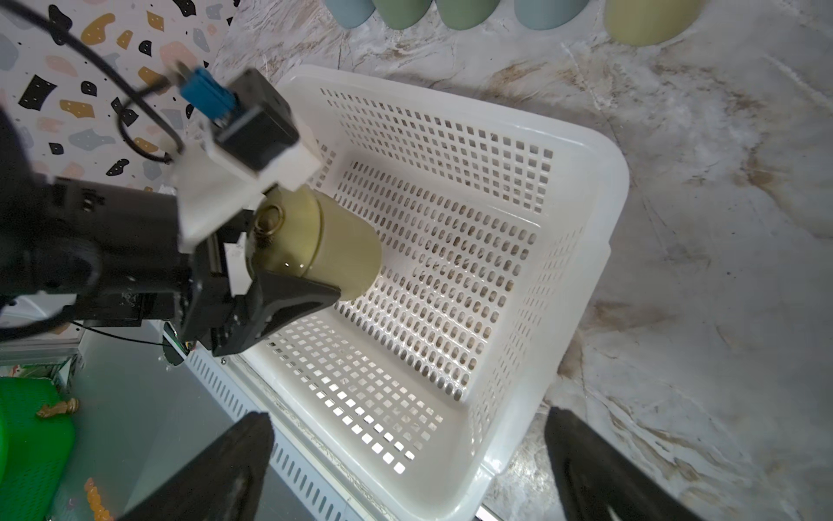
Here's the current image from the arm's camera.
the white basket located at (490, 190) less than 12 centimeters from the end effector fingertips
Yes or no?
no
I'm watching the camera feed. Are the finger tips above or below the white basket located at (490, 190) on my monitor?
below
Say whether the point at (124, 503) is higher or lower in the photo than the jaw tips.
lower
